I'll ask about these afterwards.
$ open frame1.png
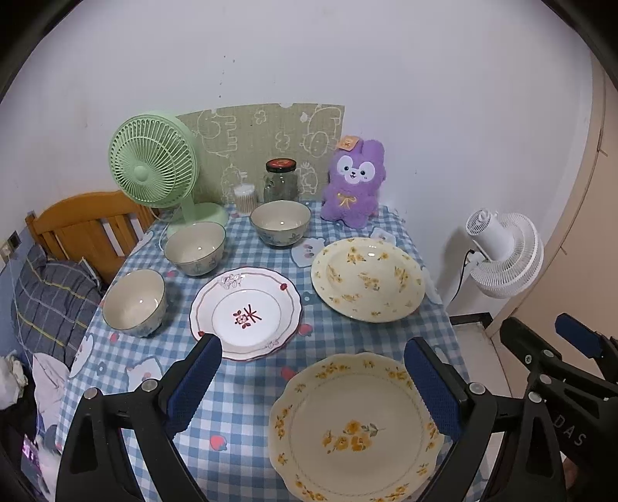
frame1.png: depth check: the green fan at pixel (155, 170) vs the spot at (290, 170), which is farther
the spot at (290, 170)
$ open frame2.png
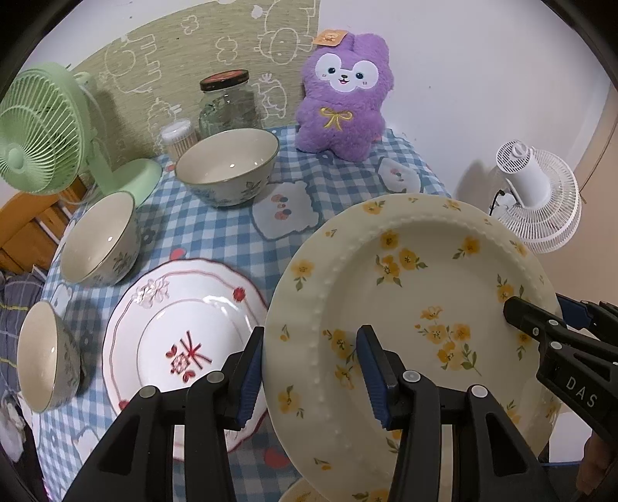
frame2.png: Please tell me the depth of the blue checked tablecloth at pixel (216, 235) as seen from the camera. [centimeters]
~25.7 centimeters
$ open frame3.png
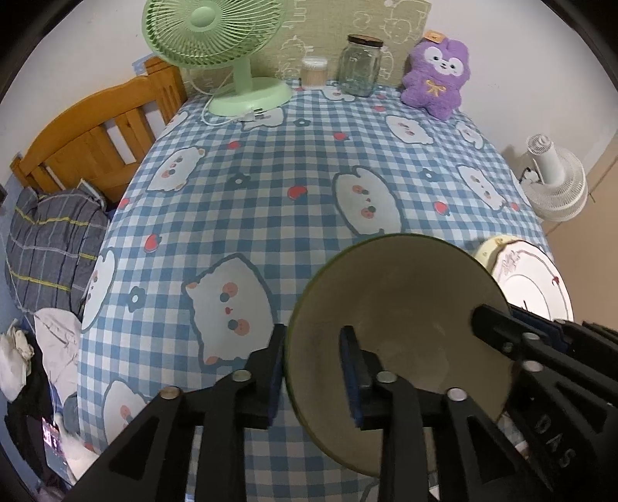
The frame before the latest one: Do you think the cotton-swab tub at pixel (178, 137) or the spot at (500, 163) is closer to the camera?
the cotton-swab tub at pixel (178, 137)
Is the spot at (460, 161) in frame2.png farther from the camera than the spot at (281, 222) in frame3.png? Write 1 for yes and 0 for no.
1
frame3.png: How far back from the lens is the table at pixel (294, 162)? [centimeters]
~28.4 centimeters
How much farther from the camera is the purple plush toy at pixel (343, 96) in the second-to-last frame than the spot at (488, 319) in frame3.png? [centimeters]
15.9 centimeters
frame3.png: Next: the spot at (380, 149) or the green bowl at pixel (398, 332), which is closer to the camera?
the green bowl at pixel (398, 332)
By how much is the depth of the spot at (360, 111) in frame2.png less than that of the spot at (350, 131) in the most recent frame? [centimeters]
5.2 centimeters
